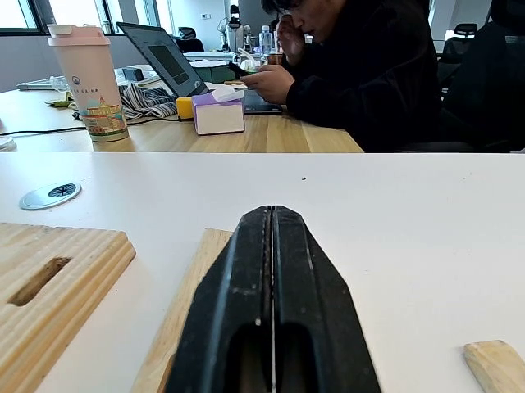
The camera sees the cup @ (89, 83) at a depth of 407 mm.
The estimated width of the cup @ (89, 83) is 76 mm.
